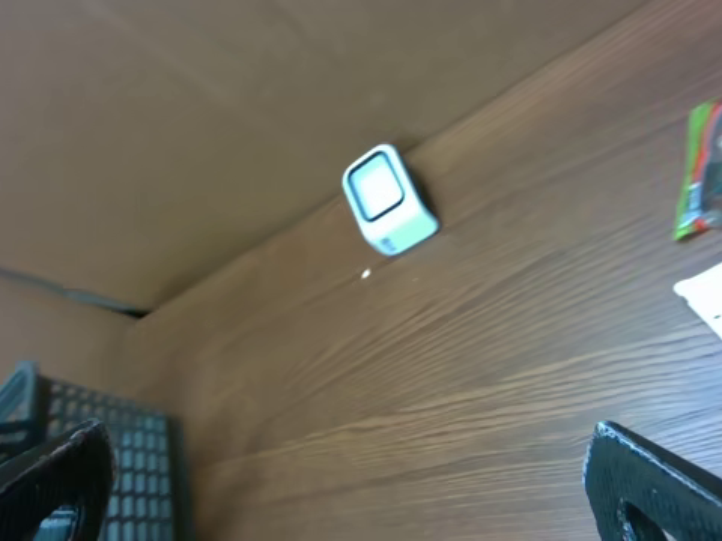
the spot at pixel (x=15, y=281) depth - 100 centimeters.
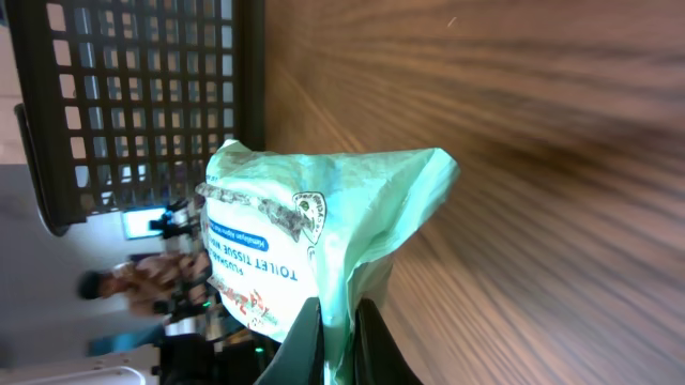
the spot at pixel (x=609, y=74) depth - 11 centimeters.
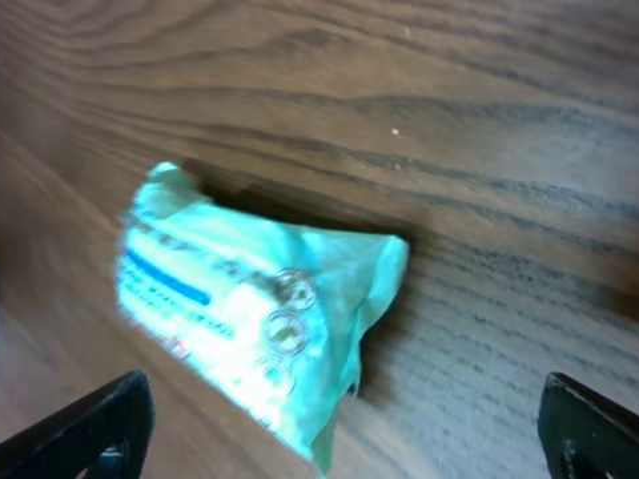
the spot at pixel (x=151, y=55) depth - 19 centimeters.
